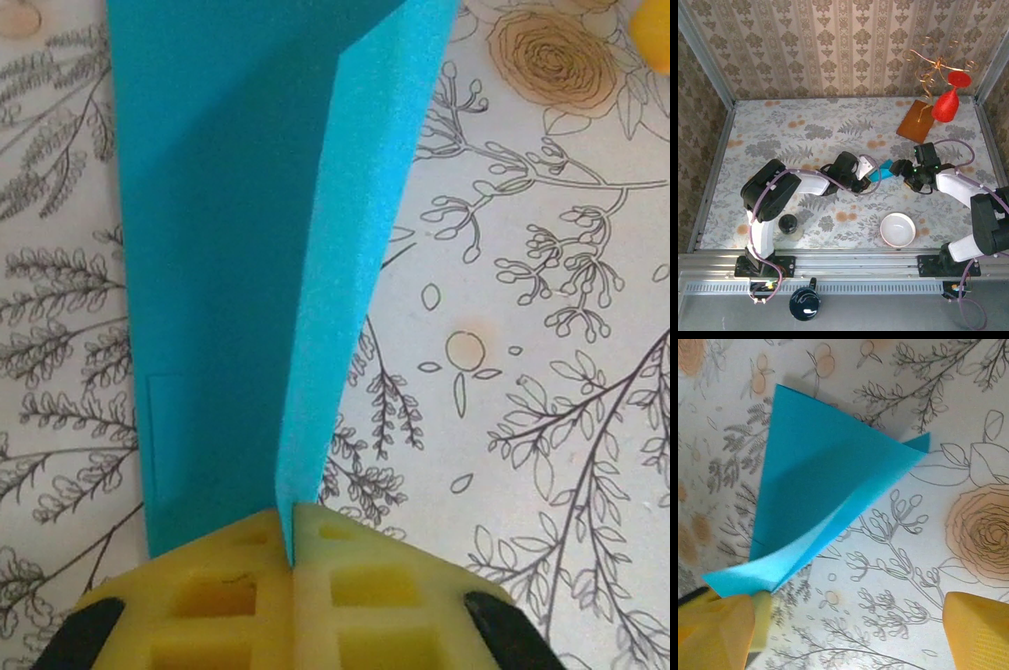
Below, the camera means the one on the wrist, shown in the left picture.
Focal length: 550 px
### fingertips—the paper at [238, 251] distance?
5.6 centimetres

